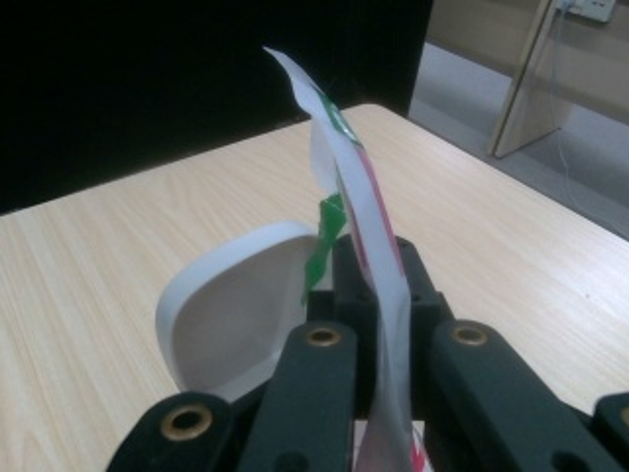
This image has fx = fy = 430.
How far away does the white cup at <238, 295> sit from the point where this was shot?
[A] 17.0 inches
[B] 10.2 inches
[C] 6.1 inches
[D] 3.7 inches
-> [C]
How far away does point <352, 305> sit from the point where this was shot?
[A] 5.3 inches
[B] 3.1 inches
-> [B]
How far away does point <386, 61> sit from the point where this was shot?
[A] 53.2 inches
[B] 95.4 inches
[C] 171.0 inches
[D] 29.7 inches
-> [A]
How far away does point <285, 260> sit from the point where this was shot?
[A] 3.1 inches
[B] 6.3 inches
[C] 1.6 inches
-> [B]
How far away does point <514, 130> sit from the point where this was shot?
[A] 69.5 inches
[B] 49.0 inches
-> [A]
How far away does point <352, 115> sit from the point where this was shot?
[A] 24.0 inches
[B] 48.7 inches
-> [A]
